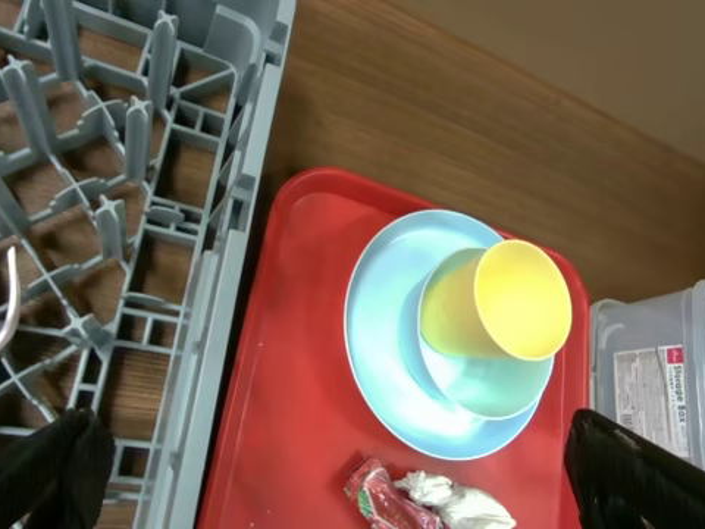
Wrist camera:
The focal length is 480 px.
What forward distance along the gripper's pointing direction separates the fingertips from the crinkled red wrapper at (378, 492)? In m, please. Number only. 0.144
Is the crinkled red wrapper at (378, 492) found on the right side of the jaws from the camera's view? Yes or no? Yes.
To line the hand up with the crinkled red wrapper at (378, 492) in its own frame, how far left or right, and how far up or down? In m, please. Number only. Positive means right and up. 0.026, -0.200
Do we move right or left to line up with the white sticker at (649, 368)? right
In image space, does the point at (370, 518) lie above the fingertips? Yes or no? No.
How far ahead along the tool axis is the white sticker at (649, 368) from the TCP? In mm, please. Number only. 229
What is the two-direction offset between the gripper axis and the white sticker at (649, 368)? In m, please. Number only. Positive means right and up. 0.245, -0.165
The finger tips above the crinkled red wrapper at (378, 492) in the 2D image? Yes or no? Yes.
